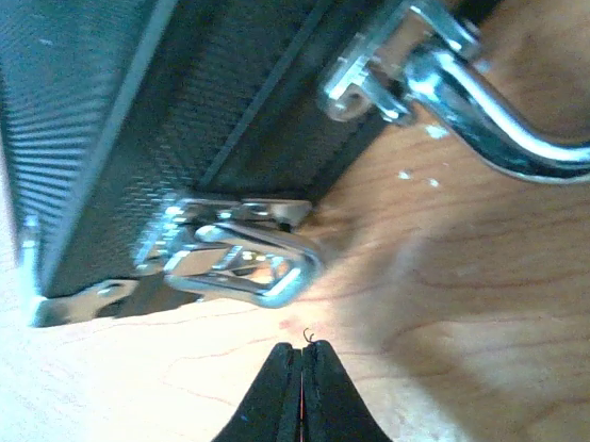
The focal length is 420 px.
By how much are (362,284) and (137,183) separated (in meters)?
0.061

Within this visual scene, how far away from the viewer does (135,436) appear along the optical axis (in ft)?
0.668

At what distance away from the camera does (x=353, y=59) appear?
7.1 cm

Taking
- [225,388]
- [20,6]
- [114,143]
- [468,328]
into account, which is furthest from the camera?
[225,388]

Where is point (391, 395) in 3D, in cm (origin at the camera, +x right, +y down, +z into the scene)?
(2.3, 4.2, 10.1)

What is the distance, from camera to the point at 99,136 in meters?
0.069

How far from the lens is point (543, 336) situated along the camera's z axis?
0.078 m

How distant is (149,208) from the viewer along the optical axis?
8.3 cm

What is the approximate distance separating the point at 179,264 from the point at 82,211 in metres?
0.023

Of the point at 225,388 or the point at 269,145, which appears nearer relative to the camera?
the point at 269,145

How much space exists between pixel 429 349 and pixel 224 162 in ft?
0.201

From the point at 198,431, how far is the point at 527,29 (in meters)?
0.168

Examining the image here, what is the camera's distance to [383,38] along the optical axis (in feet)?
0.219

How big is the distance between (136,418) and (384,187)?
0.575ft

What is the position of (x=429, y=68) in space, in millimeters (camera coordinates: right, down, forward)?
(22, -25, 68)

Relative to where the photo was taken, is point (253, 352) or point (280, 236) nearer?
point (280, 236)

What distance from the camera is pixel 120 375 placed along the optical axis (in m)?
0.217

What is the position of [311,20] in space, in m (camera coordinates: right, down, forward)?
(0.003, -0.031, 0.064)

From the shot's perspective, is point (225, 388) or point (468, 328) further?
point (225, 388)

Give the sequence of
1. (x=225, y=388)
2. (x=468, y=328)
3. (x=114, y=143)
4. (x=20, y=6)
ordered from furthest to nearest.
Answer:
(x=225, y=388) → (x=20, y=6) → (x=468, y=328) → (x=114, y=143)

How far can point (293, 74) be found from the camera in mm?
72

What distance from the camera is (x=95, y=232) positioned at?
8.3cm
